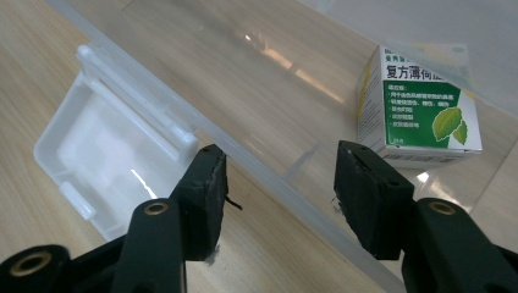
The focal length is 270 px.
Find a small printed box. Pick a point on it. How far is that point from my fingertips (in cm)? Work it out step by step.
Where the fingertips would meet: pixel (279, 161), depth ≈ 11.2 cm
Small printed box: pixel (418, 121), depth ≈ 13.2 cm
Ahead = object depth − fingertip depth = 13.2 − 11.2 = 2.0 cm
Right of the fingertips ≈ 7.1 cm
Down from the fingertips ≈ -1.9 cm
Total distance = √(ahead² + right² + down²) = √(2.0² + 7.1² + (-1.9)²) = 7.6 cm
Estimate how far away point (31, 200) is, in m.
0.186
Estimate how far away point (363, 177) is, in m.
0.081
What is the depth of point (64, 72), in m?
0.216
